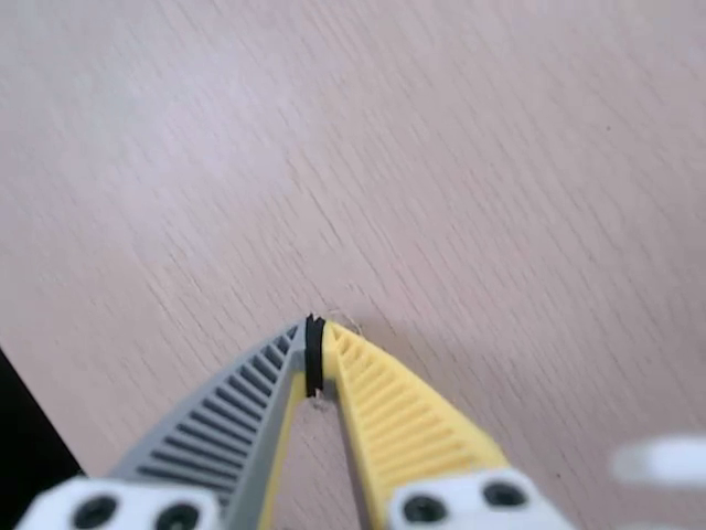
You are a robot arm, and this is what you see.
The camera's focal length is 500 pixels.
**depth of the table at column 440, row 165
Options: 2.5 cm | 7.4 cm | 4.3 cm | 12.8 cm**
12.8 cm

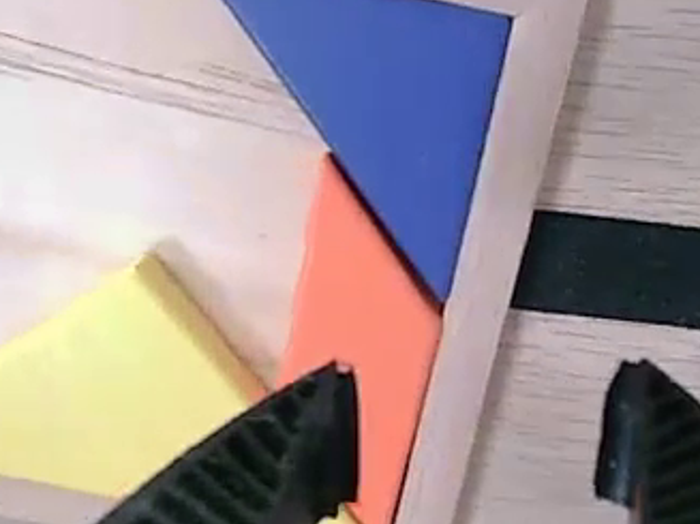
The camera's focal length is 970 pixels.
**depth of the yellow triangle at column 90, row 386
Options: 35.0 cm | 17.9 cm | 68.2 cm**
17.9 cm

